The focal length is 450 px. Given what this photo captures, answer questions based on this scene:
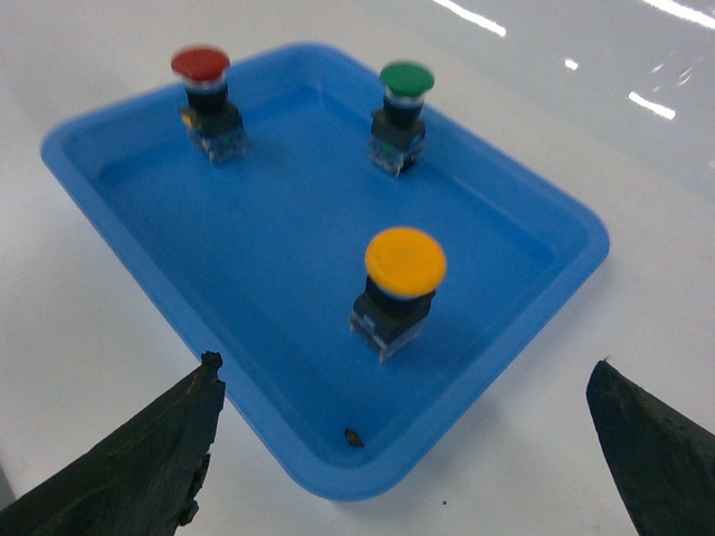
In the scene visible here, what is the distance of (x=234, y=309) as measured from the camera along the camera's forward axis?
10.41 inches

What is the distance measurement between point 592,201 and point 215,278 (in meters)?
0.301

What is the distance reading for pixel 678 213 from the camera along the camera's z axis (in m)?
0.366

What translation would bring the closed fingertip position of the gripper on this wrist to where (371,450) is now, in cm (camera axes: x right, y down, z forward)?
(-0.5, 6.3, 11.7)

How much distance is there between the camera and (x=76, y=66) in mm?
416

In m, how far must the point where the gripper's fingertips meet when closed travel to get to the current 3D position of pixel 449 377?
0.154

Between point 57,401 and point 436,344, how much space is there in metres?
0.205

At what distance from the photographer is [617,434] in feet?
0.295

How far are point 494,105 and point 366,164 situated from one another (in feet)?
0.570

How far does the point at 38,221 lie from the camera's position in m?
0.297

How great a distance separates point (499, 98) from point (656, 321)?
27.1 centimetres

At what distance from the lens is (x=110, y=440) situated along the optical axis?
0.072 m

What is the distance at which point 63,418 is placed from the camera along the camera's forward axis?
22.3 cm

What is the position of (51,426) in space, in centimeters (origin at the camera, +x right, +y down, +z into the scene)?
(-15.6, 7.5, 22.1)

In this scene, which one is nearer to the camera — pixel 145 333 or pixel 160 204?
pixel 145 333

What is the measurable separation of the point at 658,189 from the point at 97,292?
444 millimetres

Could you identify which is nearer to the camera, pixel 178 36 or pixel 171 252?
pixel 171 252

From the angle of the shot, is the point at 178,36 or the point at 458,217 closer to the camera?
the point at 458,217

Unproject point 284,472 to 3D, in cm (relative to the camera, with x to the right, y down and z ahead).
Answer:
(-3.9, 9.5, 21.5)

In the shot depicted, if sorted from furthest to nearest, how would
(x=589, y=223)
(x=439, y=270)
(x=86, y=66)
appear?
(x=86, y=66) > (x=589, y=223) > (x=439, y=270)

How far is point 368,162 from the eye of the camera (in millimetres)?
360

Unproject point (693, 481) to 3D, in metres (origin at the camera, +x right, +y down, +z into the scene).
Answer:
(0.054, 0.034, 0.072)

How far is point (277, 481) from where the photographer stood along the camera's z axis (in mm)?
212

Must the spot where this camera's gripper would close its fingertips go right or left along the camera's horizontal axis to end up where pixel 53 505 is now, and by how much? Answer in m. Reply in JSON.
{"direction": "left", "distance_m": 0.051}

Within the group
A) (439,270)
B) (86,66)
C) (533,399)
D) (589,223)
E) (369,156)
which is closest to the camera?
(439,270)

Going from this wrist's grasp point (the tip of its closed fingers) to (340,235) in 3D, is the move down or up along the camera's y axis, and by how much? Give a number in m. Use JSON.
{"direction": "up", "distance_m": 0.052}

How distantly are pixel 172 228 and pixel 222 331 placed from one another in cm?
9.2
